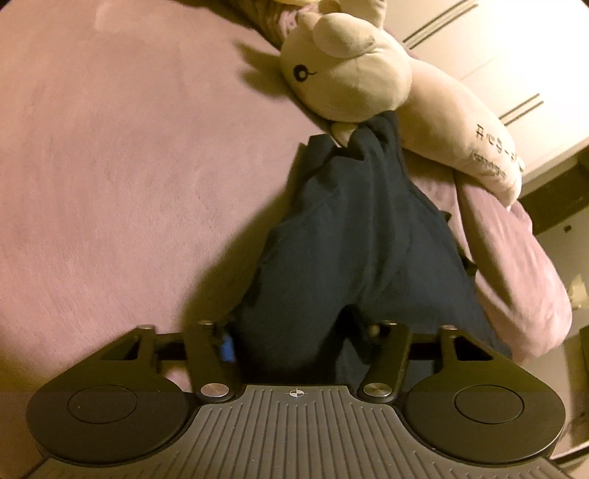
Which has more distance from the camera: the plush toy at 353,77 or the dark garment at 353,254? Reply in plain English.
From the camera's viewpoint, the farther of the dark garment at 353,254 and the plush toy at 353,77 is the plush toy.
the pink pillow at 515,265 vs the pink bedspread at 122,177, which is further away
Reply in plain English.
Looking at the pink pillow at 515,265 and the pink bedspread at 122,177, the one further back is the pink pillow.
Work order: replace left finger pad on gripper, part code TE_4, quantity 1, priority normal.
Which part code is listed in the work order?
TE_4
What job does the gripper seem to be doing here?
Handling or folding clothing
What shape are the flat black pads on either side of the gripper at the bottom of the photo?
Round, like discs
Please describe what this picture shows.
A black gripper is over a dark piece of clothing lying on a pink bed, with a long cream plush animal behind it.
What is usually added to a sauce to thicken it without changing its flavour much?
Cornstarch
